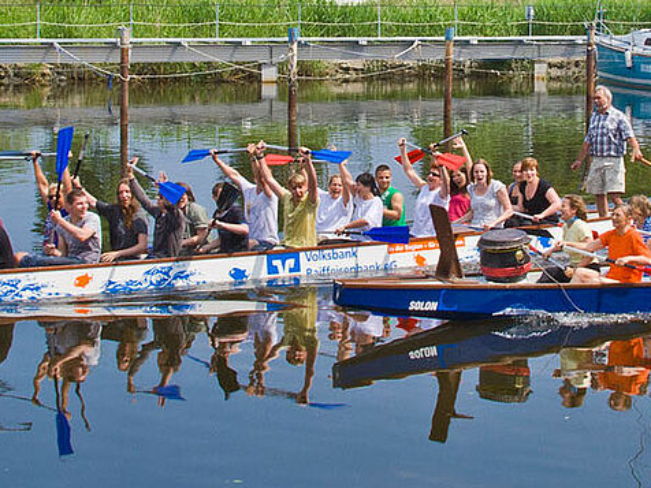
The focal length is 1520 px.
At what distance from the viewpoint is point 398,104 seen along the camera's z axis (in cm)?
4222

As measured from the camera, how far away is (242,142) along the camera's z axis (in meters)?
31.7

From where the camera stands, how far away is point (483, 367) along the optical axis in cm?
1296

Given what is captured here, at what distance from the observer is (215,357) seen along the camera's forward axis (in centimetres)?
1354

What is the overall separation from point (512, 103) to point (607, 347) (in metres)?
29.8

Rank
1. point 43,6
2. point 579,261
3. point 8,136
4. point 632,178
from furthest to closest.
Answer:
1. point 43,6
2. point 8,136
3. point 632,178
4. point 579,261

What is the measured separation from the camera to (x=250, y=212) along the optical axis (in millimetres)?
17046

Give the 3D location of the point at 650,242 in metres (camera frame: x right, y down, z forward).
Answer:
(3.51, -0.02, 16.27)

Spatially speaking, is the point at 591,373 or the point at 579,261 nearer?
the point at 591,373

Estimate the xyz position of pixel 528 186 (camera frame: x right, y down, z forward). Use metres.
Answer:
(2.34, -0.66, 17.44)

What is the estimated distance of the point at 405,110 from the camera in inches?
1594

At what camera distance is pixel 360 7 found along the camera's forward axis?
4801 centimetres

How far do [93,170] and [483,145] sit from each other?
326 inches

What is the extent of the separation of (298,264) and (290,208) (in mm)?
659

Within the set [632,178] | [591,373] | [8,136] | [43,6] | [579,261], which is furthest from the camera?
[43,6]

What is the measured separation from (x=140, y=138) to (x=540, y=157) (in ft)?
29.6

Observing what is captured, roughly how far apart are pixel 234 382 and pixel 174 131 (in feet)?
72.5

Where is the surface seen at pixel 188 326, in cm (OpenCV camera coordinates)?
(-132, 79, 1482)

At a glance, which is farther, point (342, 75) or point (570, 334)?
point (342, 75)

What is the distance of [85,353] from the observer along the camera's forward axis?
13.7 meters

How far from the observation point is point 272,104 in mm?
41623

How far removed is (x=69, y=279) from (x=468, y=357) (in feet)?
15.0

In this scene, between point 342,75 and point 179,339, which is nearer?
point 179,339
